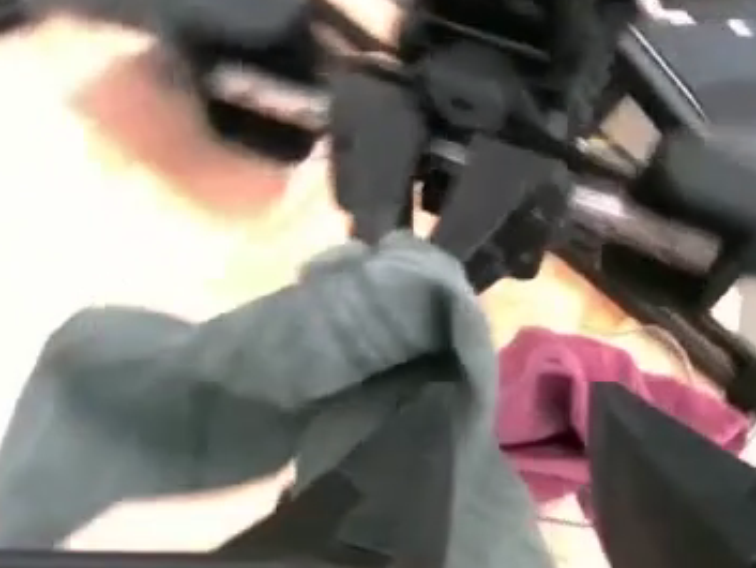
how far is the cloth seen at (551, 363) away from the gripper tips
about 11.0 inches
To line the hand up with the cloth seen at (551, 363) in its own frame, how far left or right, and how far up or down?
right: 2.0 inches / down: 4.4 inches
